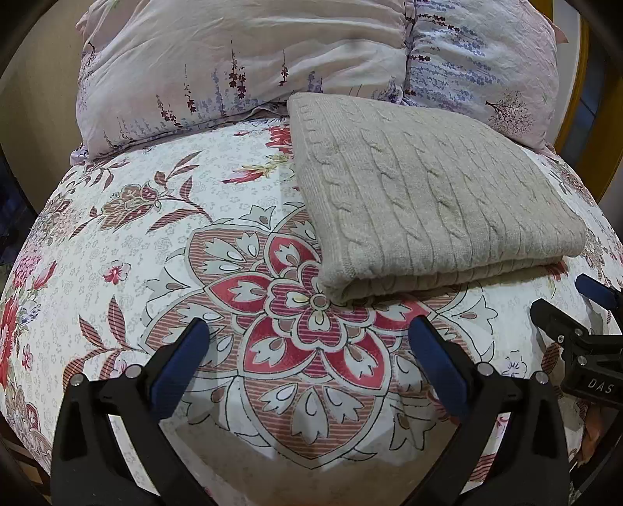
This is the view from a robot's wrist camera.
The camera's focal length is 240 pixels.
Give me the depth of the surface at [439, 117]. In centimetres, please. approx. 17.8 centimeters
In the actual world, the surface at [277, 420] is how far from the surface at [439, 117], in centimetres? approx. 26.4 centimeters
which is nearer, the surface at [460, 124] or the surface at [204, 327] the surface at [204, 327]
